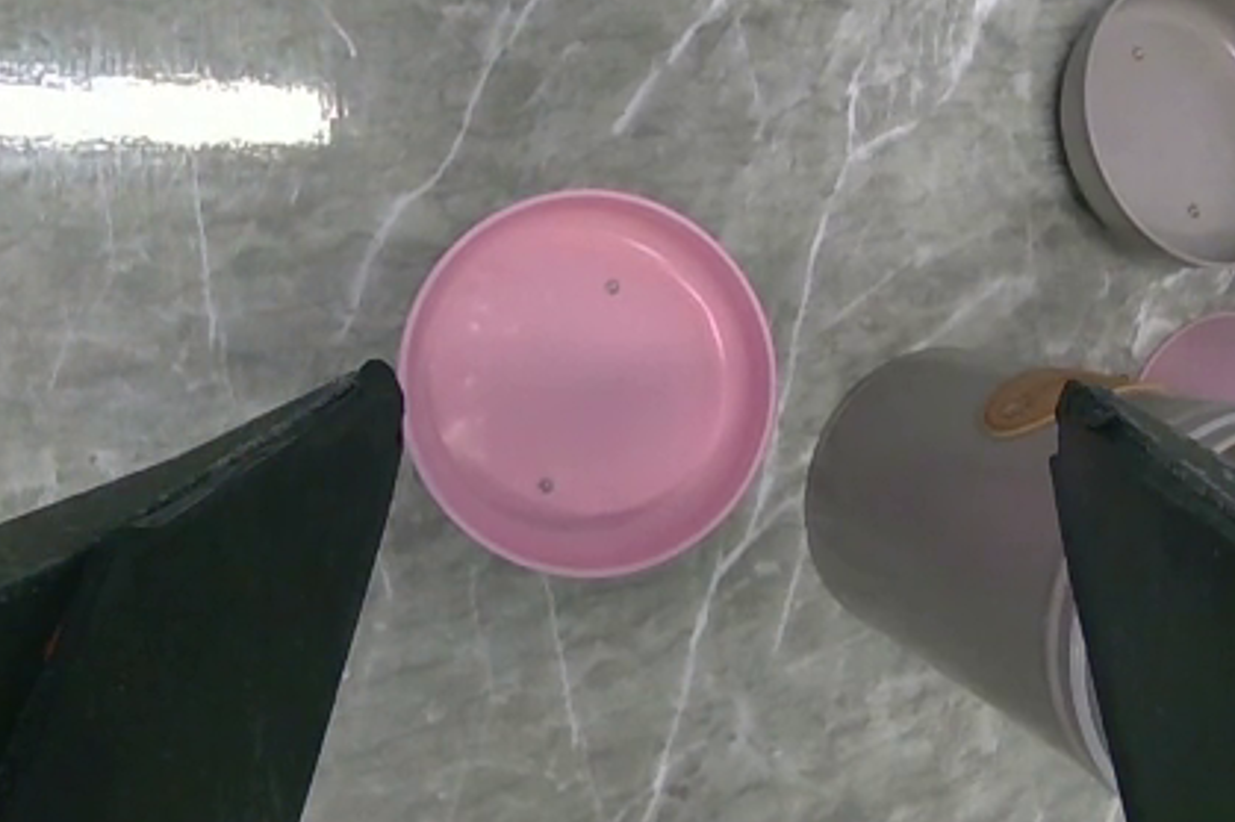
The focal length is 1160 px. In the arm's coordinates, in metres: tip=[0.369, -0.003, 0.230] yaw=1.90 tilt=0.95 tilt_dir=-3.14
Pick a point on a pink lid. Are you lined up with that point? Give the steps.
Pink lid: pixel (588, 381)
Where the gripper would land if lowered vertically: (464, 321)
Offset right in the picture ≈ 0.037 m
Offset up in the picture ≈ -0.019 m
Picture right, in the arm's axes = (cos(yaw), sin(yaw)) = (cos(1.90), sin(1.90)) = (-0.323, 0.946)
Picture up, in the arm's axes = (-sin(yaw), cos(yaw)) = (-0.946, -0.323)
Move = offset right * picture right + offset up * picture up = 0.037 * (-0.323, 0.946) + (-0.019) * (-0.946, -0.323) = (0.006, 0.041) m
Goal = tip + move = (0.369, -0.003) + (0.006, 0.041) = (0.375, 0.038) m
Length of the move = sqrt(0.006^2 + 0.041^2) = 0.041 m
Lined up (within 0.02 m)? 0.041 >= 0.02, so no
